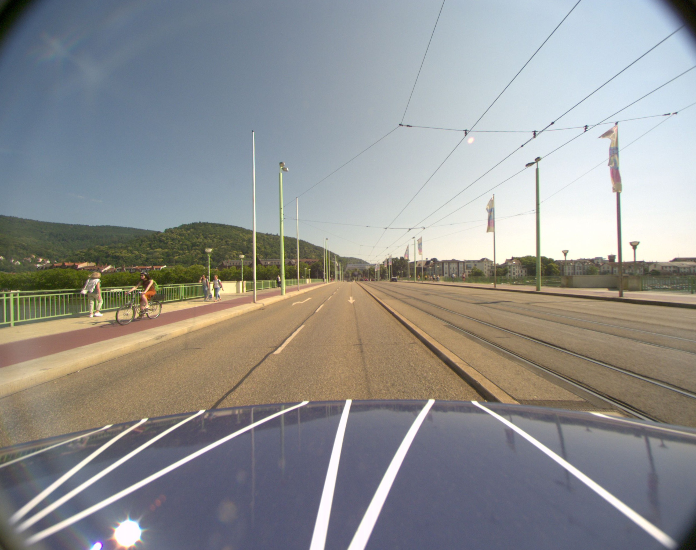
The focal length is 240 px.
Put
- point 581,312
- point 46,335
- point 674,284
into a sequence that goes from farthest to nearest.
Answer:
point 674,284 > point 581,312 > point 46,335

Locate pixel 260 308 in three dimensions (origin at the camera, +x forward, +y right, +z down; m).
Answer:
(13.21, -4.82, 1.65)

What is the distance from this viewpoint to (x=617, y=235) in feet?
45.5

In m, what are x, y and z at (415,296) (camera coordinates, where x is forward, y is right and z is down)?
(17.83, 4.81, 1.33)

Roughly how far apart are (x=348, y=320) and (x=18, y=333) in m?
9.86

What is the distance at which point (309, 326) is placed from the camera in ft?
27.6

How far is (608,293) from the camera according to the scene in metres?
16.8

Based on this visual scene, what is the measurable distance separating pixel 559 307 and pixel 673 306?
4656 mm

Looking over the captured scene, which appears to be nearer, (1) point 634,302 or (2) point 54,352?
(2) point 54,352

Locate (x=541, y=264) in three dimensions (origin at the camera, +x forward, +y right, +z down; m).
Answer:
(19.79, 15.54, -1.10)

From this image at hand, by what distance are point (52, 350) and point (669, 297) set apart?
1015 inches

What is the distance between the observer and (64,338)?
6484mm

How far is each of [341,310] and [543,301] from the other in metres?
12.2

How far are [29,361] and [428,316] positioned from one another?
10.3 meters

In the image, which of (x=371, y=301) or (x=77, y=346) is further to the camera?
(x=371, y=301)

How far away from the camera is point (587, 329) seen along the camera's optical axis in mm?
6719

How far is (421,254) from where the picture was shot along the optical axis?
52.2 meters

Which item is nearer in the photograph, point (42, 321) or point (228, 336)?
point (228, 336)

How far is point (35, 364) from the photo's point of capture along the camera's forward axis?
4622 millimetres

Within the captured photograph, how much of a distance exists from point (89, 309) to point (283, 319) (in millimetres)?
6978

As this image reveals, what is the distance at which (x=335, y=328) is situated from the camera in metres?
7.93

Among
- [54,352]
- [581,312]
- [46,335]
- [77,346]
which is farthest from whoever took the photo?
[581,312]

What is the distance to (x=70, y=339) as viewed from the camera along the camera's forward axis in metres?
6.48
